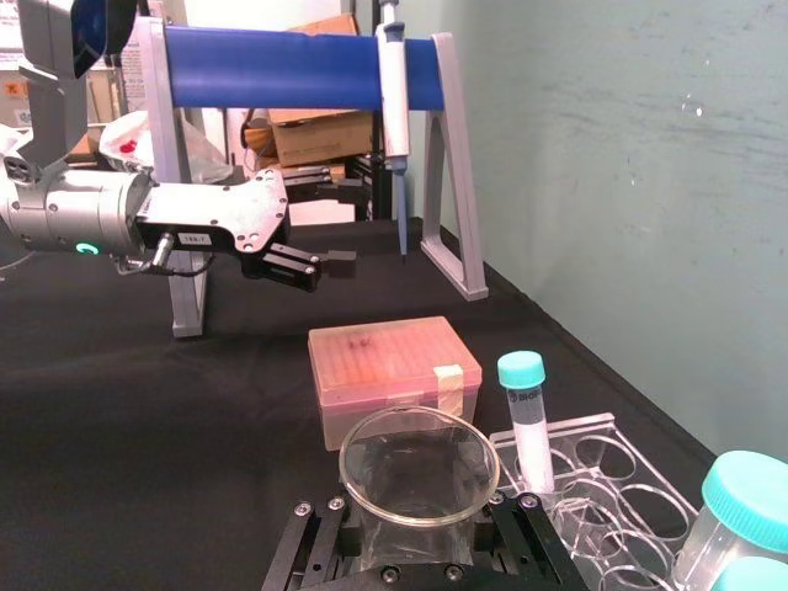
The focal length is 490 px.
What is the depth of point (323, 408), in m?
0.326
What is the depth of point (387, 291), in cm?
57.0
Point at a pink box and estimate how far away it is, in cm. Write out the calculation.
Position in the image: (371, 368)
Edge pixels: (317, 390), (477, 363)
Size in the image = sqrt((477 - 317)^2 + (390 - 363)^2) = 162 px
Actual size: about 11.7 cm
Distance = focal length * actual size / size in the image = 490 * 11.7 / 162 = 35.4 cm
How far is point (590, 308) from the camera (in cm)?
84.9
